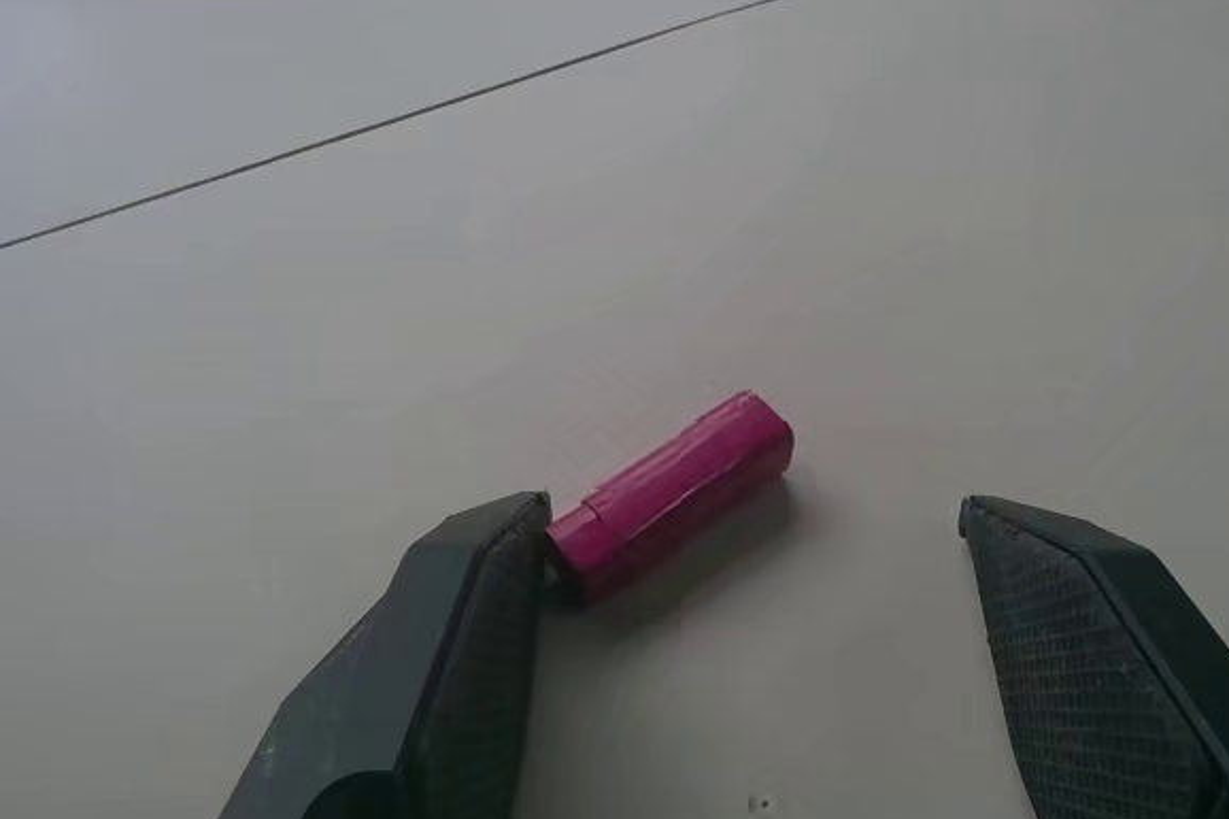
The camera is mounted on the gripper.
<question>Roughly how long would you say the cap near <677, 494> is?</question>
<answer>3.2 cm</answer>
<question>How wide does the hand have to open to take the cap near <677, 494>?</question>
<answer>1.1 cm</answer>
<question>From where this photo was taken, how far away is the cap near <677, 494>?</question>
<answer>9.7 cm</answer>
